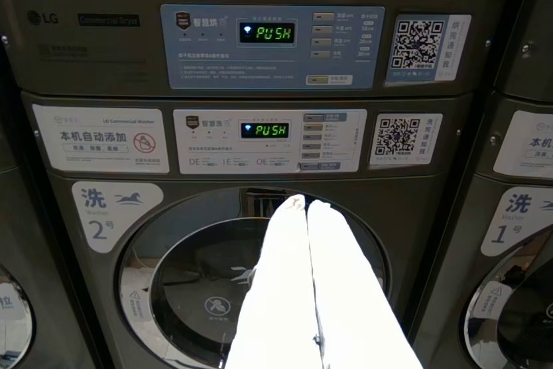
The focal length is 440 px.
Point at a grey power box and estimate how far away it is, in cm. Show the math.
Location: (341, 48)
Endpoints: (6, 48), (487, 48)
Size in the image = 487 - 6 = 481 px
Actual size ≈ 64.8 cm
Distance from the camera = focal length × actual size / size in the image = 440 × 64.8 / 481 = 59.3 cm
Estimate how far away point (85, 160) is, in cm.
66.7
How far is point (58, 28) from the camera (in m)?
0.542
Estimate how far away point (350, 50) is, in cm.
57.6
